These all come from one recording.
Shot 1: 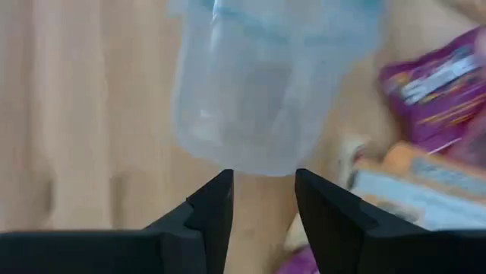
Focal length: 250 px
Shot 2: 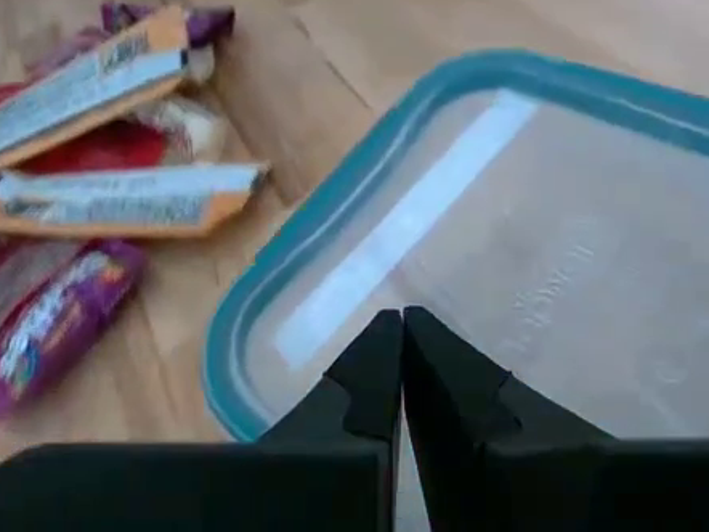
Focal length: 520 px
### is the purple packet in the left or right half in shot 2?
Left.

